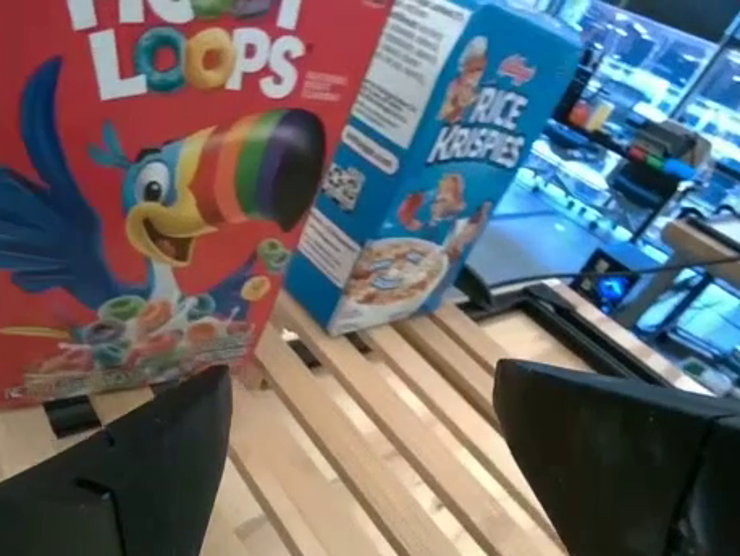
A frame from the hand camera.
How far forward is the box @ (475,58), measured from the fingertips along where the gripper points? Still 6.6 cm.
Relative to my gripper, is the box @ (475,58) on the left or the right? Right, judging by the image.
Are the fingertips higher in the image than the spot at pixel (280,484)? Yes.
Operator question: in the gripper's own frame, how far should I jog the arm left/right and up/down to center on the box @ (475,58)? It's 3.6 cm to the right and 6.8 cm up.
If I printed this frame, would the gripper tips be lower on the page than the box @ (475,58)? Yes.
